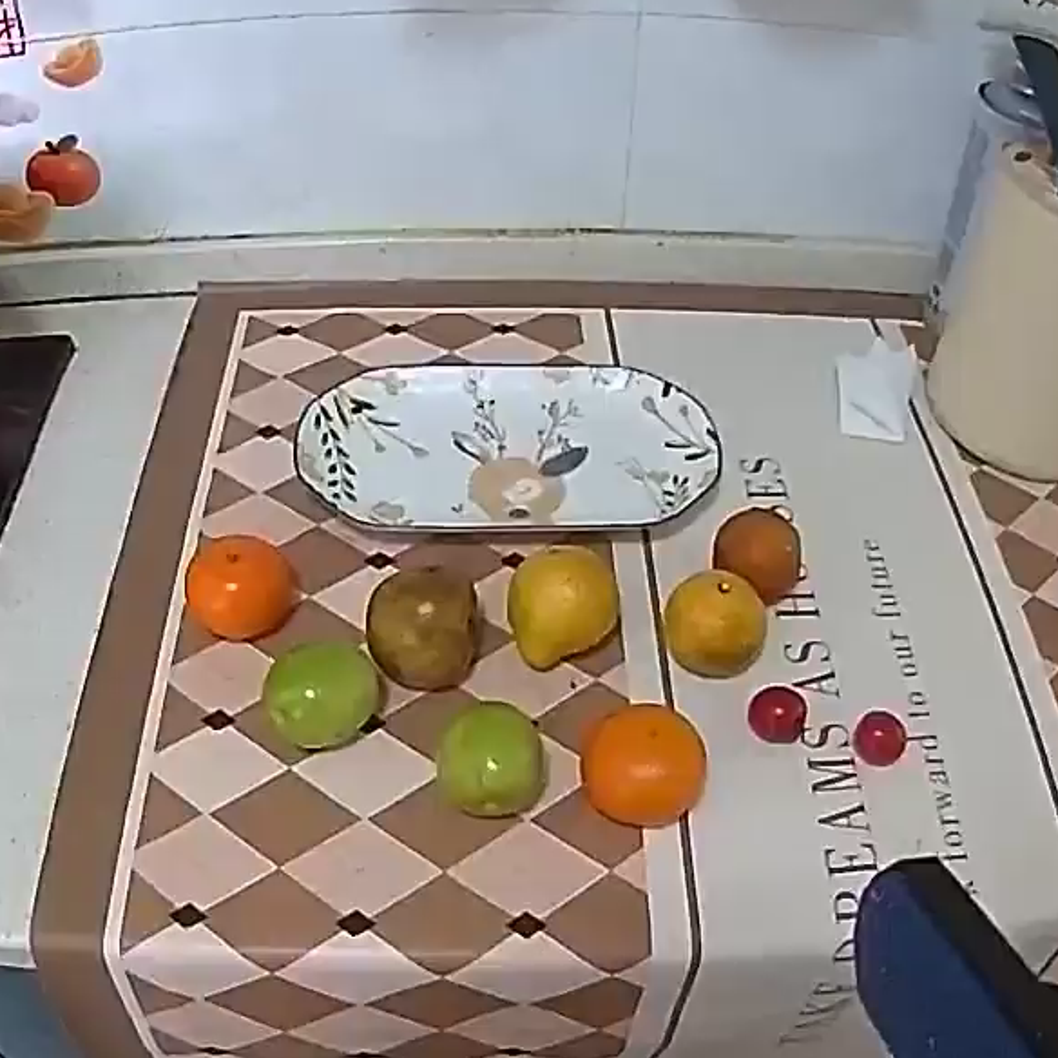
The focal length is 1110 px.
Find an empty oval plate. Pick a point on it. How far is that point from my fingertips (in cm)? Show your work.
Where the fingertips would meet: at (393, 829), depth ~ 13.1 cm
Empty oval plate: at (509, 446), depth ~ 73.9 cm
Forward = object depth - fingertip depth = 73.9 - 13.1 = 60.8 cm
Right of the fingertips ~ 7.7 cm
Down from the fingertips ~ -9.7 cm
Distance = sqrt(forward**2 + right**2 + down**2) = sqrt(60.8**2 + 7.7**2 + (-9.7)**2) = 62.0 cm
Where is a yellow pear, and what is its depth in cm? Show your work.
Pixel: (564, 604)
Edges: (555, 545), (570, 662)
Size in pixels = sqrt((570 - 555)**2 + (662 - 545)**2) = 118 px
Physical size ~ 6.5 cm
Distance from the camera = focal length * physical size / size in pixels = 1110 * 6.5 / 118 = 61.1 cm
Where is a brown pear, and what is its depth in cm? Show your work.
Pixel: (424, 627)
Edges: (422, 567), (422, 691)
Size in pixels = 691 - 567 = 124 px
Physical size ~ 6.7 cm
Distance from the camera = focal length * physical size / size in pixels = 1110 * 6.7 / 124 = 60.0 cm
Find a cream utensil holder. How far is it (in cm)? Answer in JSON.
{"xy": [1053, 323], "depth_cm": 62.9}
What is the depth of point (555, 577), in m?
0.599
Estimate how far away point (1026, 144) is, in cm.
65.9
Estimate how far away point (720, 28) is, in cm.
72.3
